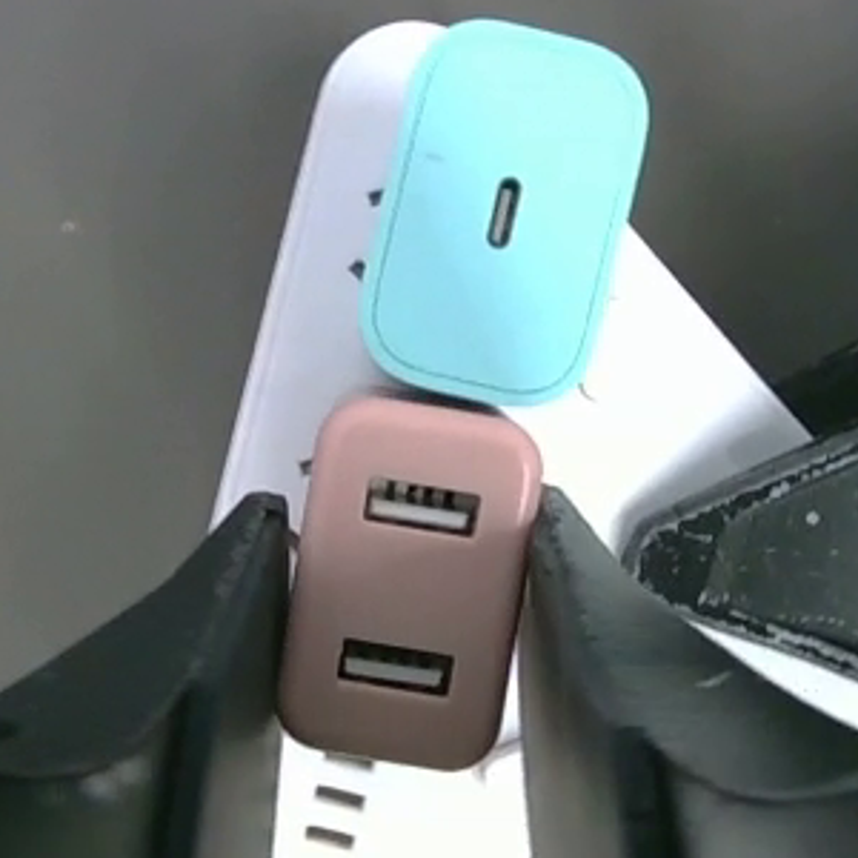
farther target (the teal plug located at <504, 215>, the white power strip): the white power strip
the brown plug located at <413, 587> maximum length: 4 cm
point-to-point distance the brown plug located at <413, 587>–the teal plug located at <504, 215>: 4 cm
